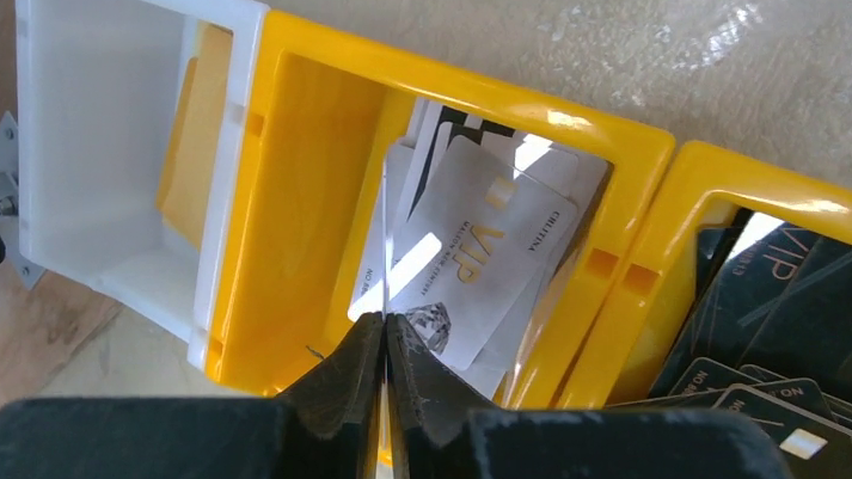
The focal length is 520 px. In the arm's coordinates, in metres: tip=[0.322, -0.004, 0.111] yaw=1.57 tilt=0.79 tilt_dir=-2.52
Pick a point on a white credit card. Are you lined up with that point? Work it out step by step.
White credit card: at (474, 241)
Going straight down, the gripper lands at: (472, 273)
Offset right in the image ≈ 0.001 m
Offset up in the image ≈ 0.013 m
Image right, in the arm's axes = (cos(yaw), sin(yaw)) = (cos(1.57), sin(1.57)) = (0.001, 1.000)
Image up, in the arm's axes = (-sin(yaw), cos(yaw)) = (-1.000, 0.001)
Move = offset right · image right + offset up · image up = 0.001 · (0.001, 1.000) + 0.013 · (-1.000, 0.001) = (-0.013, 0.001) m
Target = tip + move = (0.322, -0.004) + (-0.013, 0.001) = (0.309, -0.003) m
Distance to move = √((-0.013)² + 0.001²) = 0.013 m
Lined up (within 0.02 m)? 0.013 < 0.02, so yes
